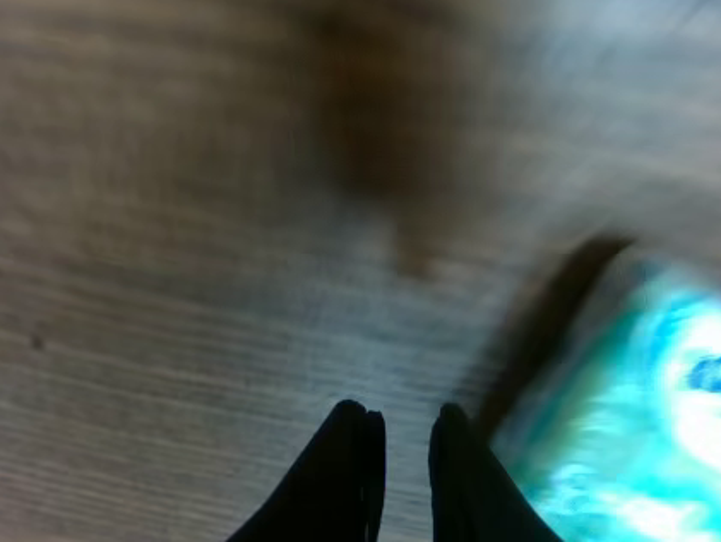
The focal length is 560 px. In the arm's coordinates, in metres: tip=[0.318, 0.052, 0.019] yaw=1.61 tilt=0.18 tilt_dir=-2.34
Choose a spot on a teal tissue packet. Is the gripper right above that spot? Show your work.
Teal tissue packet: at (696, 433)
Where the gripper would land: (411, 345)
Gap right in the image: about 0.050 m
Gap up in the image: about 0.002 m
Image right, in the arm's axes = (cos(yaw), sin(yaw)) = (cos(1.61), sin(1.61)) = (-0.039, 0.999)
Image up, in the arm's axes = (-sin(yaw), cos(yaw)) = (-0.999, -0.039)
Move = gap right * image right + gap up * image up = 0.050 * (-0.039, 0.999) + 0.002 * (-0.999, -0.039) = (-0.004, 0.050) m
New position = tip + move = (0.318, 0.052) + (-0.004, 0.050) = (0.314, 0.102) m
Length of the move = sqrt((-0.004)^2 + 0.050^2) = 0.050 m
Lined up (within 0.02 m)? 0.050 >= 0.02, so no
